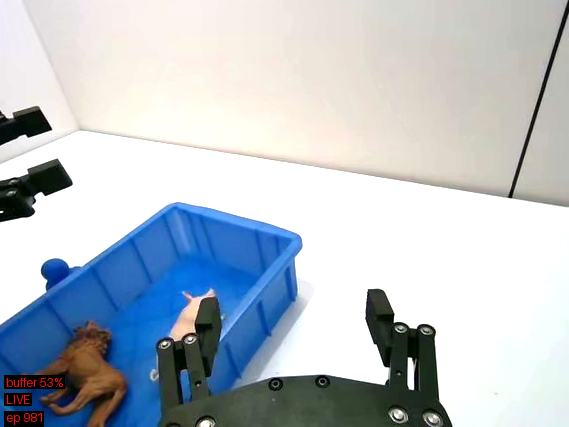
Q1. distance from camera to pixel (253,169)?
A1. 60.9cm.

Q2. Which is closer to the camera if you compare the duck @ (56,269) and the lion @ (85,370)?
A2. The lion.

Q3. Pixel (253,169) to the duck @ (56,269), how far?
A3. 33.1cm.

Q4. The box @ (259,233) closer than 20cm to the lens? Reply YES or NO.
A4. NO.

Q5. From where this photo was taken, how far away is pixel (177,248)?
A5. 42.4cm.

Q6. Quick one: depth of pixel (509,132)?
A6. 42.7cm.

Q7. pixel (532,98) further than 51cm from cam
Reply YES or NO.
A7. NO.

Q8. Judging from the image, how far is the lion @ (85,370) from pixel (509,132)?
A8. 51.8cm.

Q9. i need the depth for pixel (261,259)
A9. 37.4cm.

